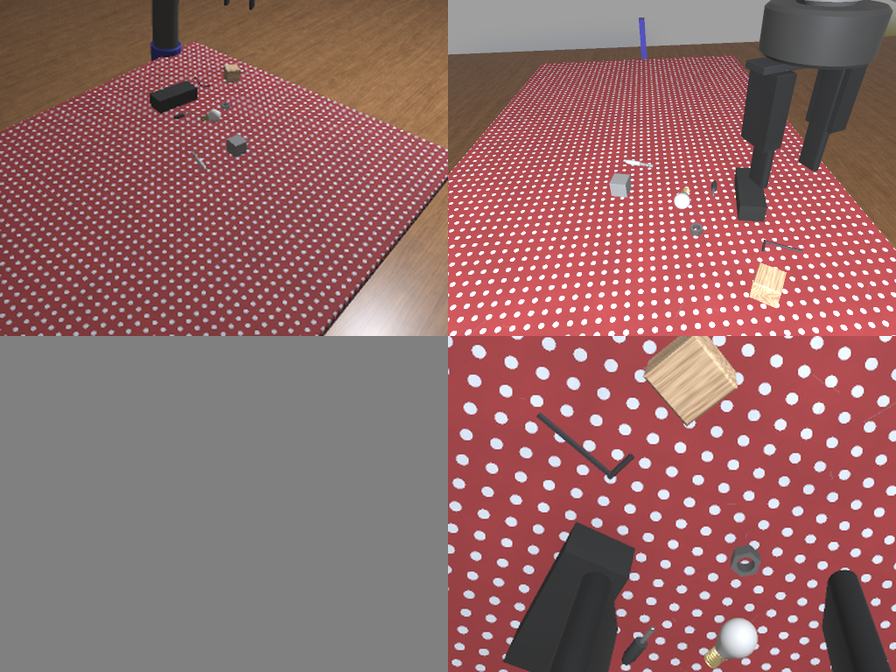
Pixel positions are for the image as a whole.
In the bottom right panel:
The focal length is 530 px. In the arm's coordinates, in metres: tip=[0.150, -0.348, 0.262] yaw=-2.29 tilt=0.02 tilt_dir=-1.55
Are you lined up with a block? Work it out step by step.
Block: at (692, 375)
Spot straight below the gripper: (714, 397)
Error right in the image ≈ -0.013 m
Error up in the image ≈ 0.013 m
Image right, in the arm's axes = (cos(yaw), sin(yaw)) = (cos(-2.29), sin(-2.29)) = (-0.659, -0.752)
Image up, in the arm's axes = (-sin(yaw), cos(yaw)) = (0.752, -0.659)
Move = error right × image right + error up × image up = -0.013 × (-0.659, -0.752) + 0.013 × (0.752, -0.659) = (0.018, 0.001) m
New position = tip + move = (0.150, -0.348) + (0.018, 0.001) = (0.168, -0.347) m
Length of the move = √(0.018² + 0.001²) = 0.018 m
Lined up (within 0.02 m)? 0.018 < 0.02, so yes
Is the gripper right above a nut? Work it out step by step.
Nut: at (748, 567)
Spot straight below the gripper: (714, 397)
Error right in the image ≈ 0.024 m
Error up in the image ≈ -0.137 m
Image right, in the arm's axes = (cos(yaw), sin(yaw)) = (cos(-2.29), sin(-2.29)) = (-0.659, -0.752)
Image up, in the arm's axes = (-sin(yaw), cos(yaw)) = (0.752, -0.659)
Move = error right × image right + error up × image up = 0.024 × (-0.659, -0.752) + (-0.137) × (0.752, -0.659) = (-0.119, 0.072) m
New position = tip + move = (0.150, -0.348) + (-0.119, 0.072) = (0.031, -0.276) m
Length of the move = √((-0.119)² + 0.072²) = 0.139 m
Lined up (within 0.02 m)? 0.139 ≥ 0.02, so no
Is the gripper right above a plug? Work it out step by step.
Plug: at (636, 648)
Spot straight below the gripper: (714, 397)
Error right in the image ≈ -0.061 m
Error up in the image ≈ -0.209 m
Image right, in the arm's axes = (cos(yaw), sin(yaw)) = (cos(-2.29), sin(-2.29)) = (-0.659, -0.752)
Image up, in the arm's axes = (-sin(yaw), cos(yaw)) = (0.752, -0.659)
Move = error right × image right + error up × image up = -0.061 × (-0.659, -0.752) + (-0.209) × (0.752, -0.659) = (-0.117, 0.184) m
New position = tip + move = (0.150, -0.348) + (-0.117, 0.184) = (0.033, -0.164) m
Length of the move = √((-0.117)² + 0.184²) = 0.218 m
Lined up (within 0.02 m)? 0.218 ≥ 0.02, so no
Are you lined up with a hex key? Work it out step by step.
Hex key: at (583, 451)
Spot straight below the gripper: (714, 397)
Error right in the image ≈ -0.083 m
Error up in the image ≈ -0.046 m
Image right, in the arm's axes = (cos(yaw), sin(yaw)) = (cos(-2.29), sin(-2.29)) = (-0.659, -0.752)
Image up, in the arm's axes = (-sin(yaw), cos(yaw)) = (0.752, -0.659)
Move = error right × image right + error up × image up = -0.083 × (-0.659, -0.752) + (-0.046) × (0.752, -0.659) = (0.020, 0.093) m
New position = tip + move = (0.150, -0.348) + (0.020, 0.093) = (0.170, -0.255) m
Length of the move = √(0.020² + 0.093²) = 0.095 m
Lined up (within 0.02 m)? 0.095 ≥ 0.02, so no
